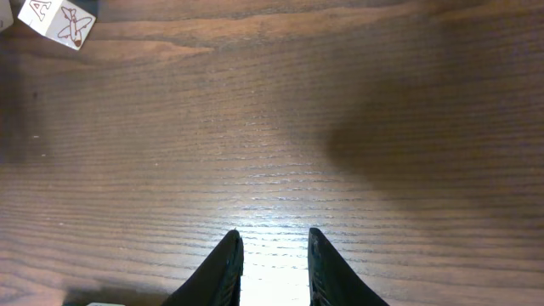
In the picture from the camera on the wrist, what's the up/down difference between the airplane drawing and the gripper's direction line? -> Up by 7.1 centimetres
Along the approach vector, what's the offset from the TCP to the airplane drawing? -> 15.3 centimetres
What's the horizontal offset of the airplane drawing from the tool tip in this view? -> Left by 14.7 centimetres
